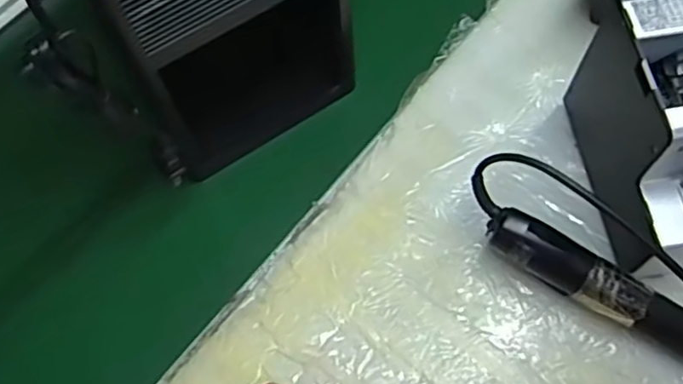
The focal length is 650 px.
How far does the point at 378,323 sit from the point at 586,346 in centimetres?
16.8

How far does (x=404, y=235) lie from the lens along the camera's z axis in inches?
22.28

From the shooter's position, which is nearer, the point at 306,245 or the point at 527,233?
the point at 527,233

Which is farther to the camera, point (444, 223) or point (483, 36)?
point (483, 36)

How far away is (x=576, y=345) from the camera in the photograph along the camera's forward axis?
517 millimetres

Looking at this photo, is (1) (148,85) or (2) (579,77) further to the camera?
(2) (579,77)

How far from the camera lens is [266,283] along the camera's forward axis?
550 mm

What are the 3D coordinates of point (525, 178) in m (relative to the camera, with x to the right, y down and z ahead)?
(0.164, -0.012, 0.579)

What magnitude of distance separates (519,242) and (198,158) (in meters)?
0.297

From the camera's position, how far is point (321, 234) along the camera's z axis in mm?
567

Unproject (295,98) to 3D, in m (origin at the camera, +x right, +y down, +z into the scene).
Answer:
(-0.044, -0.090, 0.633)

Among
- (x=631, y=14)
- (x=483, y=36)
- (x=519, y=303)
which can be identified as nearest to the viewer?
(x=631, y=14)

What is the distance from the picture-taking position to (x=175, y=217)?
2.063 feet

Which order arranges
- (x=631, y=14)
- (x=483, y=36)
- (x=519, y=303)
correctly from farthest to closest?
(x=483, y=36) > (x=519, y=303) > (x=631, y=14)

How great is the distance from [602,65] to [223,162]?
0.349 meters

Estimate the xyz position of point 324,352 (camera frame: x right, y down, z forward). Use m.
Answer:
(-0.014, 0.130, 0.523)

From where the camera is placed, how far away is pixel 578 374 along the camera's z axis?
0.507 meters

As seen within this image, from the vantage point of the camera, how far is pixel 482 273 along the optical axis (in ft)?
1.799

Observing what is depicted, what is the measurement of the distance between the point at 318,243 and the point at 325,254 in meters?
0.012

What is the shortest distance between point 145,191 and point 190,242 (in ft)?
0.216

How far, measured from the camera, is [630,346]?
516 mm

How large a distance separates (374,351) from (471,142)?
217 mm

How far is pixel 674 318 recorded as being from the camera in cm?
49.1
